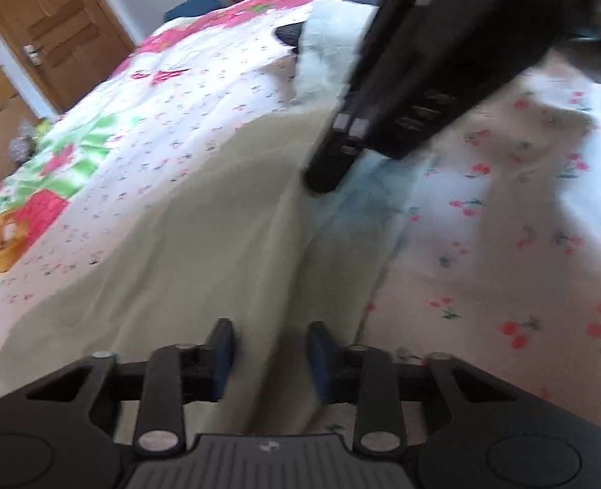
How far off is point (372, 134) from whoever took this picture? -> About 10.7 cm.
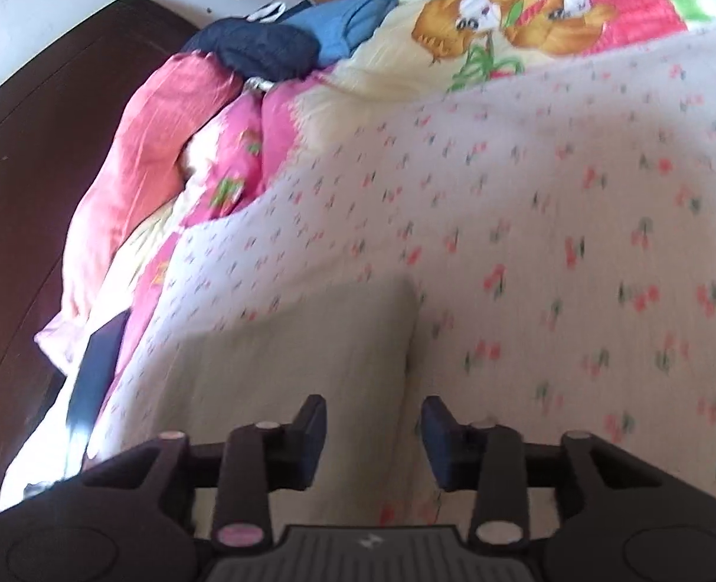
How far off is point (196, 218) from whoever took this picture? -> About 59.2 cm.
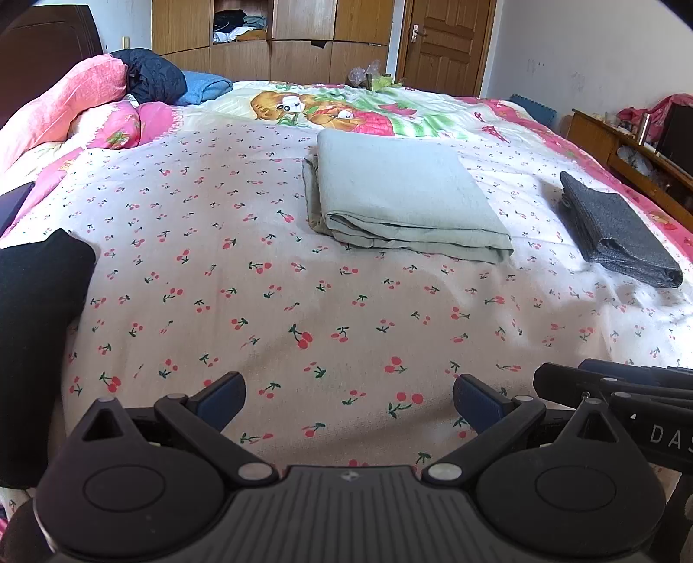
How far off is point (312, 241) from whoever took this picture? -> About 29.1 cm.
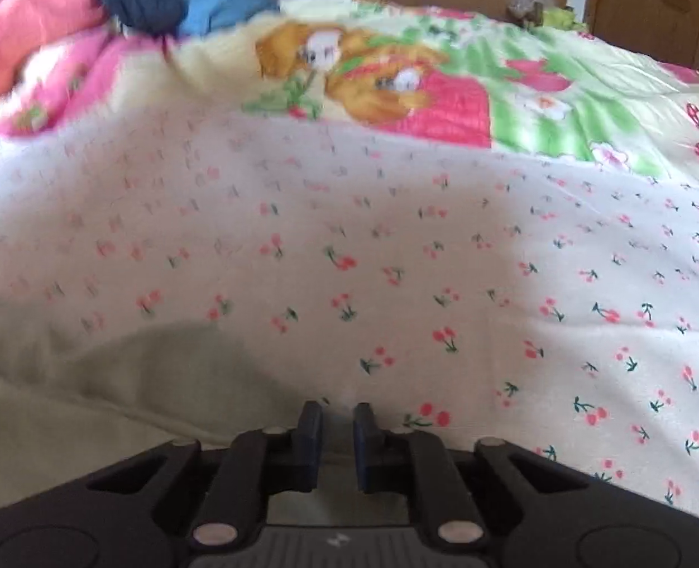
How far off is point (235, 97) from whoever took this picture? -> About 44.6 cm.
